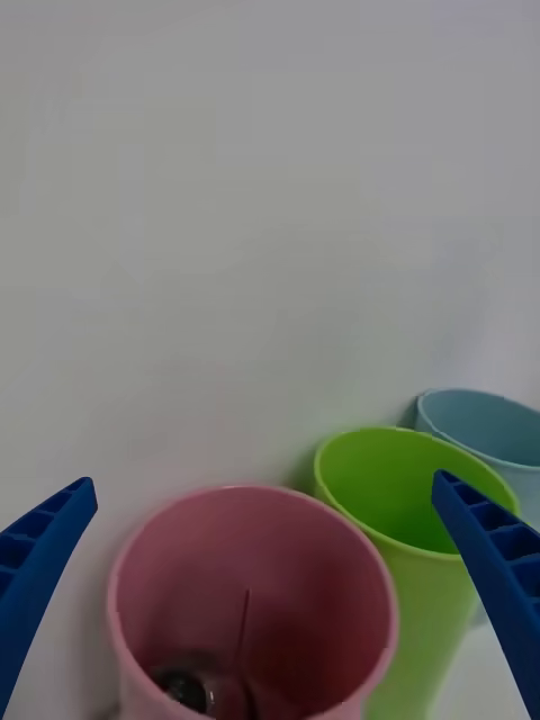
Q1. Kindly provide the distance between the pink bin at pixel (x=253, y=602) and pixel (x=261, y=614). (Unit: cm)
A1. 1.3 cm or so.

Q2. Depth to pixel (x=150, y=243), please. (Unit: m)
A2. Looks like 0.243 m.

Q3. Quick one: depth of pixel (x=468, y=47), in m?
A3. The depth is 0.351 m.

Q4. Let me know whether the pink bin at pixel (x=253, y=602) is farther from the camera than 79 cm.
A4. No.

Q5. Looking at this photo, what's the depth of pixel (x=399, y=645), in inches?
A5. I'd estimate 13.1 in.

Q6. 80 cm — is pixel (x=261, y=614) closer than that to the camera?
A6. Yes.

